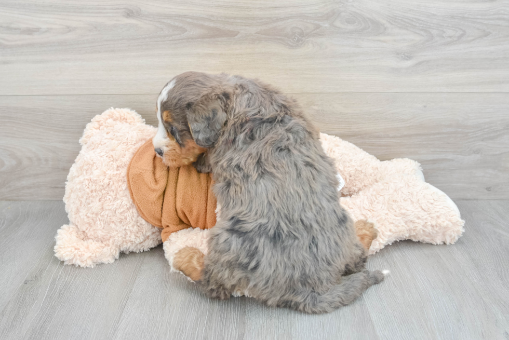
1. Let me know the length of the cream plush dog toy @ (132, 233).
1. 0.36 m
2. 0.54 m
2
